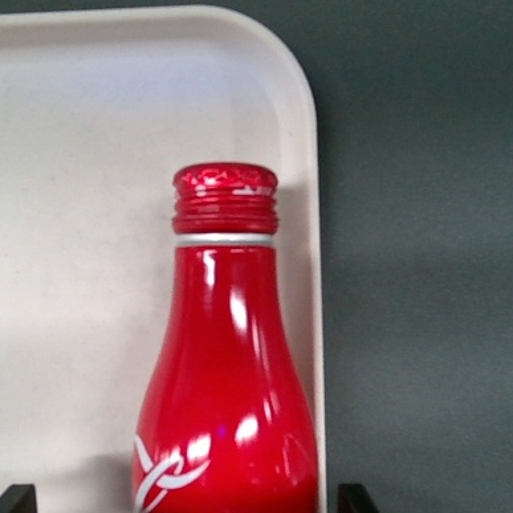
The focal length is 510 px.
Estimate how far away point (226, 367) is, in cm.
13.8
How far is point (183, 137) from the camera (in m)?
0.168
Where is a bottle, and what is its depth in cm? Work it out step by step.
Pixel: (224, 464)
Endpoints: (145, 399), (305, 399)
Size in pixels = 305 - 145 = 160 px
Real size ≈ 4.6 cm
Distance from the camera = focal length × real size / size in pixels = 510 × 4.6 / 160 = 14.7 cm
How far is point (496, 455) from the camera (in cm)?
17.8
